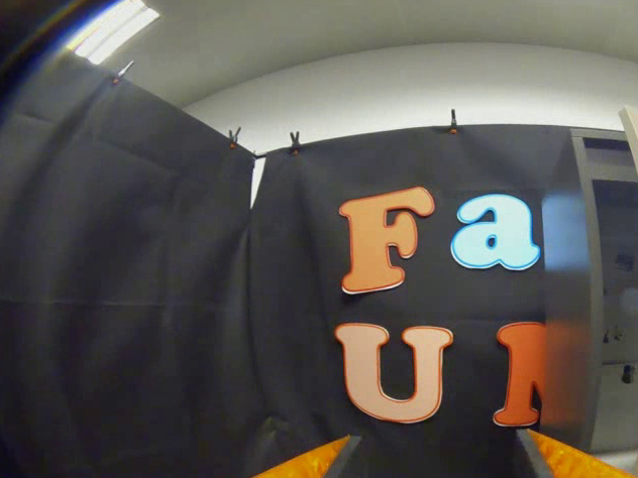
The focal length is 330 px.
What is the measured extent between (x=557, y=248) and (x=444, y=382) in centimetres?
46.0

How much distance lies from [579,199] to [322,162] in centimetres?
83.1

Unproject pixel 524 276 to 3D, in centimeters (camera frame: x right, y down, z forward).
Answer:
(46.9, 9.0, 62.7)

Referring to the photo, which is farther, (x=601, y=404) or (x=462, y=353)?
(x=462, y=353)

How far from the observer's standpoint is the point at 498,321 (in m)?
0.627

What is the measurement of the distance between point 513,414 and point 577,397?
0.386m

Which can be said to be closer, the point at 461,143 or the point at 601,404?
the point at 601,404

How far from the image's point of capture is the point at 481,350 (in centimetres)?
62.9

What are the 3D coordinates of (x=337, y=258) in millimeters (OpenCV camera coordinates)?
(52, 62, 896)

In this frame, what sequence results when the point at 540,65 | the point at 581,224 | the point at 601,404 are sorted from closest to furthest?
the point at 581,224
the point at 601,404
the point at 540,65

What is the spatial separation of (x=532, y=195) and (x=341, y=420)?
88.7 cm

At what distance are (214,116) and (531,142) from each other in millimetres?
2021

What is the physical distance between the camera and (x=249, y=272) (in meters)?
0.975

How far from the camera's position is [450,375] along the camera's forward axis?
65.2 cm

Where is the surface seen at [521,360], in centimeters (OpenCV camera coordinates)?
(43.8, 30.7, 56.3)

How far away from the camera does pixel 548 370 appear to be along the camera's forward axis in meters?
0.464

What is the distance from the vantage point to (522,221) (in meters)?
0.674

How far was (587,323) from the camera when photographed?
0.266 m

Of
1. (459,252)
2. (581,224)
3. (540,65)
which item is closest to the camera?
(581,224)

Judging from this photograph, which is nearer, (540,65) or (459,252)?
(459,252)

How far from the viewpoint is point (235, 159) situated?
1.058m

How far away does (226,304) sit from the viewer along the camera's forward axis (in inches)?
35.00

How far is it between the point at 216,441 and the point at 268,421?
0.206 m
